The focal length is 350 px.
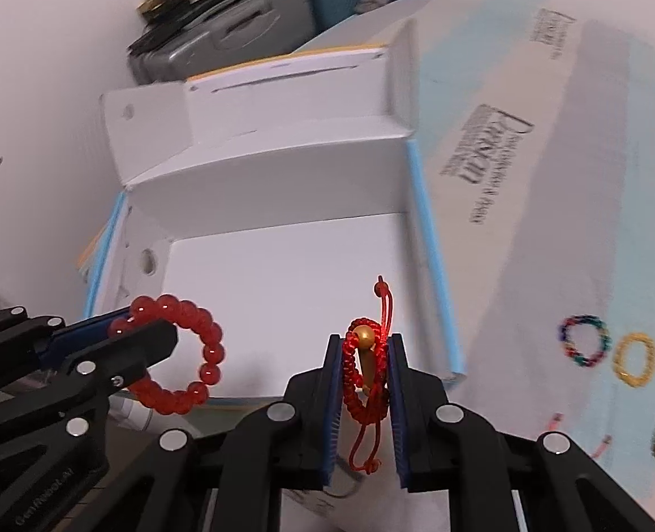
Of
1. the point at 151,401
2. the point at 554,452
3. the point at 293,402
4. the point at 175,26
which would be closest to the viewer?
the point at 554,452

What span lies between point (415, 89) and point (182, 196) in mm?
282

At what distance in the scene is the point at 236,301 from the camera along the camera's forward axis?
397 mm

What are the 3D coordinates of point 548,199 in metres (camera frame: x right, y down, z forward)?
(0.296, -0.090, 0.396)

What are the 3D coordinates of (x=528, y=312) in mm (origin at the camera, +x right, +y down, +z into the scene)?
(214, 51, 328)

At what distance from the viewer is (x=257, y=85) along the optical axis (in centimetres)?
50.0

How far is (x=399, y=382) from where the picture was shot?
3.75 inches

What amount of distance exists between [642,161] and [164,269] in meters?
0.791

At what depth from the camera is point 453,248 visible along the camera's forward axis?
1.255 ft

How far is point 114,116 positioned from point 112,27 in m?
0.553

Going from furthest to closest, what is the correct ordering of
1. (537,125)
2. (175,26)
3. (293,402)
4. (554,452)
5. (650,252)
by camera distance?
1. (175,26)
2. (537,125)
3. (650,252)
4. (293,402)
5. (554,452)

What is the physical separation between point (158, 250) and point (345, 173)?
26.6 centimetres

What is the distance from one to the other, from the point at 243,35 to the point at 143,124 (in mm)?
417

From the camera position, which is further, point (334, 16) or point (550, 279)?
point (334, 16)

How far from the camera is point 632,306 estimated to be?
0.298m

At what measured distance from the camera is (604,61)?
536mm

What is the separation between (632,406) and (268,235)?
481 mm

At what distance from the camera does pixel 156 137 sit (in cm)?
43.4

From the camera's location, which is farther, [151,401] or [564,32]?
[564,32]

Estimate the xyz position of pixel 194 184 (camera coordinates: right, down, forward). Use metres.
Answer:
(-0.153, -0.091, 0.369)

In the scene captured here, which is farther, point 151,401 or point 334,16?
point 334,16

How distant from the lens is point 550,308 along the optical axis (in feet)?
1.063

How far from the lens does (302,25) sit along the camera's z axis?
76.3cm
